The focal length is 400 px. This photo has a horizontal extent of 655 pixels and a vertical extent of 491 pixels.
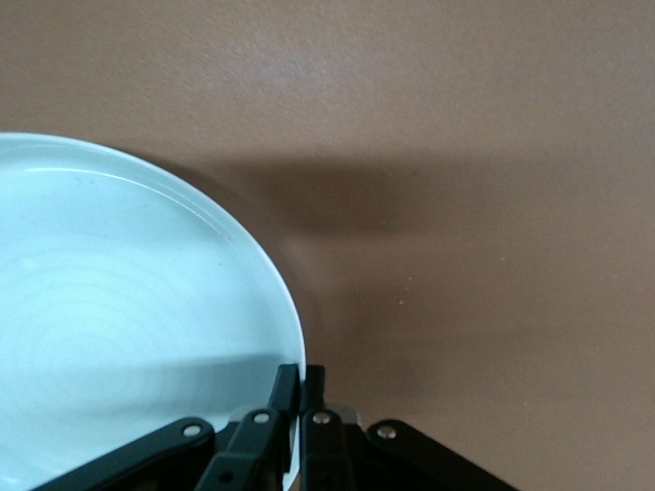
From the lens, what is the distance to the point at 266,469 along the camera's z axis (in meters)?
0.100

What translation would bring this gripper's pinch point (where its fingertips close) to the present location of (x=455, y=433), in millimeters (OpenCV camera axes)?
(68, 25, 15)

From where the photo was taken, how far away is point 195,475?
4.18 inches

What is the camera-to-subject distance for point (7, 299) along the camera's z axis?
0.153 meters

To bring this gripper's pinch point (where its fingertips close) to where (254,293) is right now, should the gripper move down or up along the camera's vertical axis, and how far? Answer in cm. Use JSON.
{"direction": "up", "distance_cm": 4.2}

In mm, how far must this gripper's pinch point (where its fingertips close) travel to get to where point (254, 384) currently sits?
21

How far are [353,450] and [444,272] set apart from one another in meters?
0.078

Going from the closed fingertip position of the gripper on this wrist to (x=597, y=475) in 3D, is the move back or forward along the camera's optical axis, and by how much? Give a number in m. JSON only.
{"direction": "forward", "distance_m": 0.024}

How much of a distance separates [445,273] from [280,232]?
6.7 cm

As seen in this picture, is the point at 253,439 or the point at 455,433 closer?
the point at 253,439

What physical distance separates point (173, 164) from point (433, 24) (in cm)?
10.3

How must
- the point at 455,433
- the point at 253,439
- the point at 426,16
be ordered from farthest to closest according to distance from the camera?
the point at 455,433, the point at 426,16, the point at 253,439

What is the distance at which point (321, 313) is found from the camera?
16.1 cm

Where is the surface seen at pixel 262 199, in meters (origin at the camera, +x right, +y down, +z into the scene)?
(-0.025, -0.018, 0.148)

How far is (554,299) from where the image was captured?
6.41 inches

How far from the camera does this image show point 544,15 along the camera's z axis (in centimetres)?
13.4

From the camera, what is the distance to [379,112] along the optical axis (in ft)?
0.463

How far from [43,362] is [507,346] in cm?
19.3

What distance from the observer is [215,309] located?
0.157 m

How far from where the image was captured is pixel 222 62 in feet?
0.443

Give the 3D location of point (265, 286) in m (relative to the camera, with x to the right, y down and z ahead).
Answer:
(-0.025, 0.015, 0.154)

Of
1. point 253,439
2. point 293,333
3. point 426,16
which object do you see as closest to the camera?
point 253,439

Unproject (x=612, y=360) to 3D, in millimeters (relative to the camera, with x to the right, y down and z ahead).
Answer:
(123, 50, 171)

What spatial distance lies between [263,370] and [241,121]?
9.9 centimetres

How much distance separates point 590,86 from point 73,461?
258mm

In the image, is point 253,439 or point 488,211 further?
point 488,211
